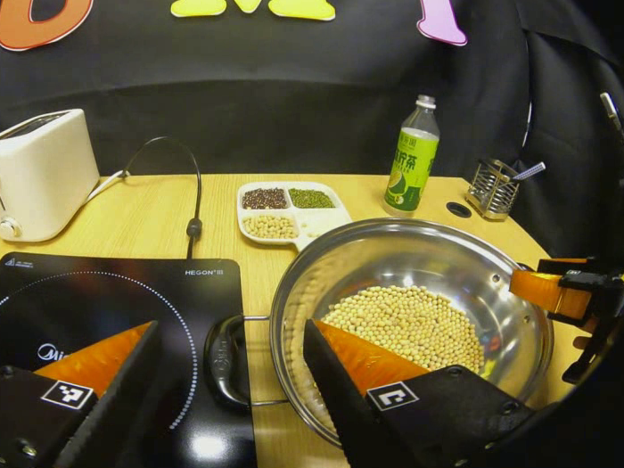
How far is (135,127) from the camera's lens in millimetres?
463

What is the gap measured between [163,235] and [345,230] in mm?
223

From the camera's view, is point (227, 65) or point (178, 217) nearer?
point (178, 217)

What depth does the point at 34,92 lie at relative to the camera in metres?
0.303

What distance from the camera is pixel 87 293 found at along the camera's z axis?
6.81 inches

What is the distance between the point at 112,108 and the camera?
0.418m

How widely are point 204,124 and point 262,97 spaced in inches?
5.39

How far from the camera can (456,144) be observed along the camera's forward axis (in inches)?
24.64

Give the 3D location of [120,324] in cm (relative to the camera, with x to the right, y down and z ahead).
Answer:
(-13.2, 8.1, 16.3)

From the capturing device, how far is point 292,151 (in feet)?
1.953

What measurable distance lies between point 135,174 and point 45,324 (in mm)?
477

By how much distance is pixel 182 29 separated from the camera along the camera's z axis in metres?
0.374

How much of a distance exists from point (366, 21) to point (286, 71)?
238 mm

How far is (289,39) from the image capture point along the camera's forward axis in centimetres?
44.8

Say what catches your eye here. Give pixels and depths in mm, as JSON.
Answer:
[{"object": "toaster", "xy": [29, 173], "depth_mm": 197}, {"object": "pot", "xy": [414, 309], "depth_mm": 258}]

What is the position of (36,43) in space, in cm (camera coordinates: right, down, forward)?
(-53.1, -44.7, 23.0)

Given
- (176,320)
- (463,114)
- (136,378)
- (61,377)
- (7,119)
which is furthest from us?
(463,114)

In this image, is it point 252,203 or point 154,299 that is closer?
point 154,299
